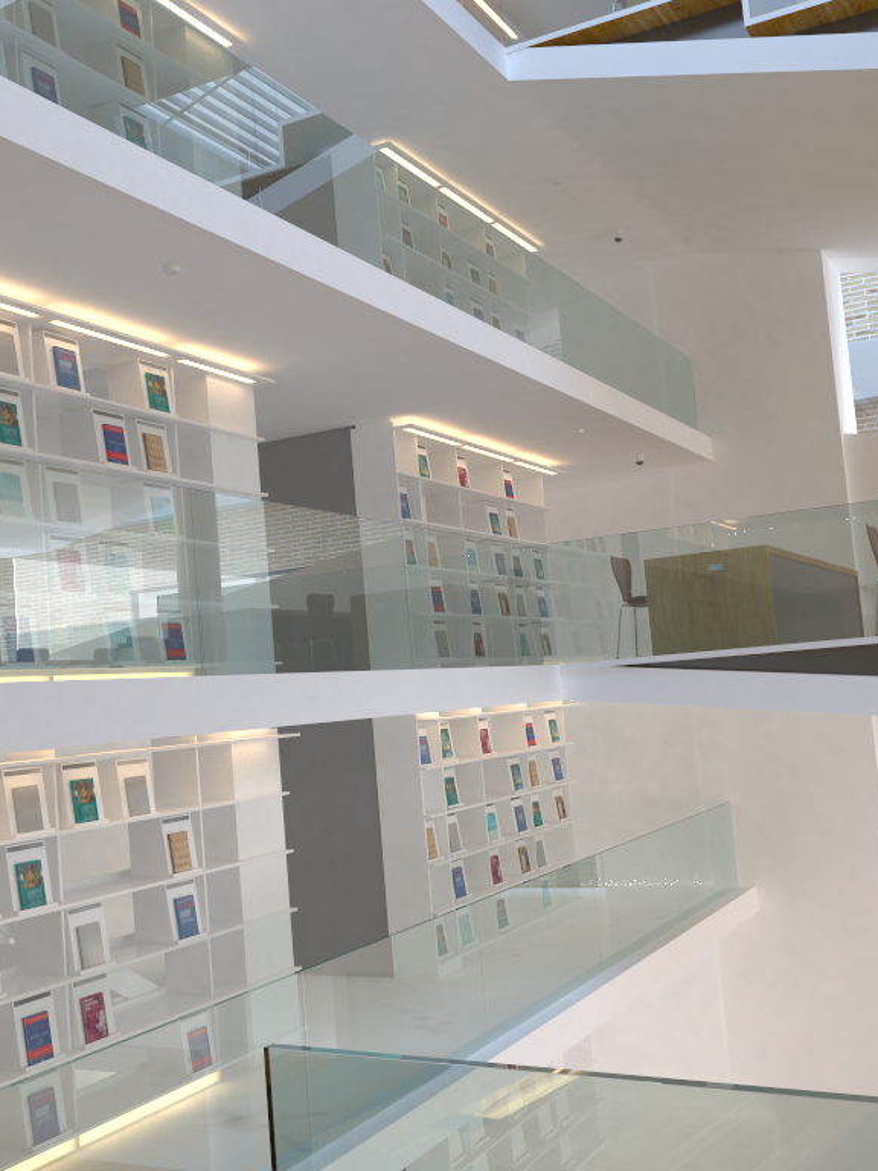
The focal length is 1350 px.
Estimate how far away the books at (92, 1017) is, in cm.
621.5
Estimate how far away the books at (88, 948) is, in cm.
624.3
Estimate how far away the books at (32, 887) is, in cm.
595.2
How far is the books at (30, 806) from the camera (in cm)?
598.7
